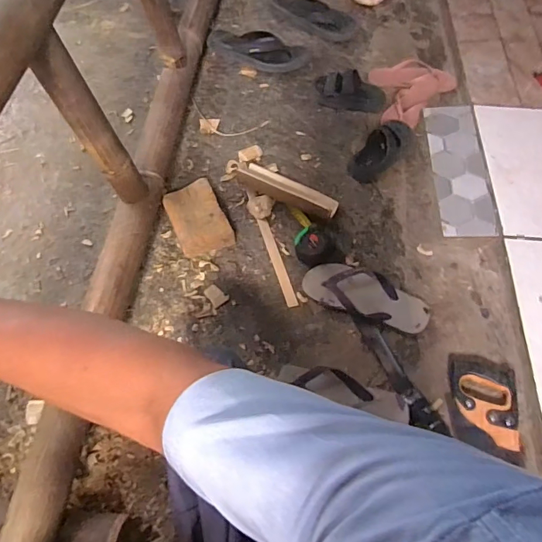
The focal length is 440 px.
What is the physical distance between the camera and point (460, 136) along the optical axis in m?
1.064

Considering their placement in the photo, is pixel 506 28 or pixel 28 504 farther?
pixel 506 28

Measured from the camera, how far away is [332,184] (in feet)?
3.375

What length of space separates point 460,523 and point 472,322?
0.773 m

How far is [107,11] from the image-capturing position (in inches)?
51.19

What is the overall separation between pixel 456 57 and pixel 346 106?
0.358 meters

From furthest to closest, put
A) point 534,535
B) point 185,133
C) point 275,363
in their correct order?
point 185,133 > point 275,363 > point 534,535

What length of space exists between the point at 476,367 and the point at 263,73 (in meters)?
0.887

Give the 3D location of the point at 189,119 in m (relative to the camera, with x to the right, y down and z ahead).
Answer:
(-0.208, -0.390, 1.132)

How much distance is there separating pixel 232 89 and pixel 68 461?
93.6 cm

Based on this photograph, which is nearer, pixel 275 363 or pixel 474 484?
pixel 474 484

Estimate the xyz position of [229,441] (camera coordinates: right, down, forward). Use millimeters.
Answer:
(-24, 99, 257)

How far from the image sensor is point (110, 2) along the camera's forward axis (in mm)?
1316

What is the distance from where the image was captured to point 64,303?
88.5 cm

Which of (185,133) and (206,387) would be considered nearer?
(206,387)

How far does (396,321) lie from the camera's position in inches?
34.14

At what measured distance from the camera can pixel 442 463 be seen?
202 millimetres

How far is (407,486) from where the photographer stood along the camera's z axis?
197 millimetres

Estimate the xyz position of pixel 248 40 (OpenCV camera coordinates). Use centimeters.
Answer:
(-6.1, -62.7, 119.8)

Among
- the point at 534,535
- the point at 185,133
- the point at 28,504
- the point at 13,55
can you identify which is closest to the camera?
the point at 534,535

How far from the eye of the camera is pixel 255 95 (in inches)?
45.57

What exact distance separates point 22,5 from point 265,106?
679 millimetres

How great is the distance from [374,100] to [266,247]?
1.640ft
